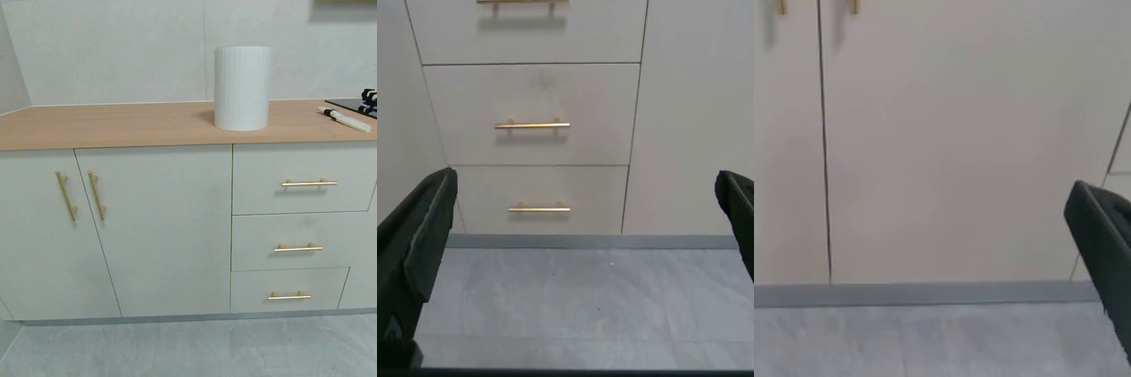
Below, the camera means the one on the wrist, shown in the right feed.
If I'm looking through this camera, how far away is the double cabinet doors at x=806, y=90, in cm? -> 65.7 cm
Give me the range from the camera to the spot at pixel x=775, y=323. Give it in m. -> 0.906 m
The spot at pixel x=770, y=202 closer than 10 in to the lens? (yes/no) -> No
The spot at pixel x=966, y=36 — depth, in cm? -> 65.6 cm
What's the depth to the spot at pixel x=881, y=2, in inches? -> 24.2 in
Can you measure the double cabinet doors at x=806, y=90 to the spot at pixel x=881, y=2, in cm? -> 14.3 cm
